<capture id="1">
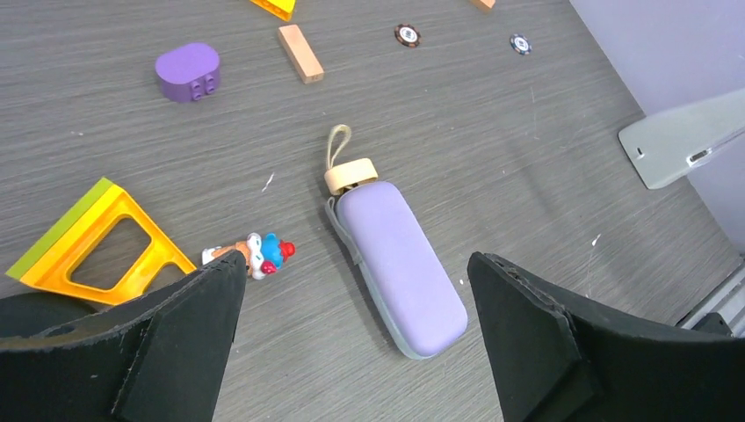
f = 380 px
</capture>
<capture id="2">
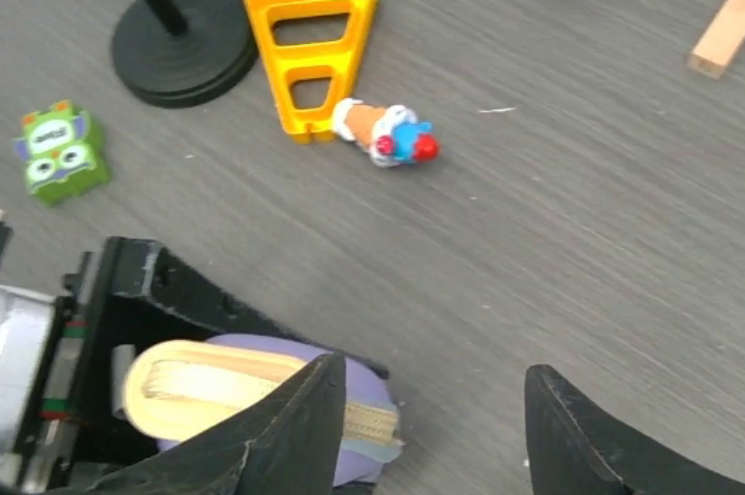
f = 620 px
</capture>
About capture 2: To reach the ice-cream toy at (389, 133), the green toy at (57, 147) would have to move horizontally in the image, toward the right.
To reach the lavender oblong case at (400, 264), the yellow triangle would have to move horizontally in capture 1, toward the right.
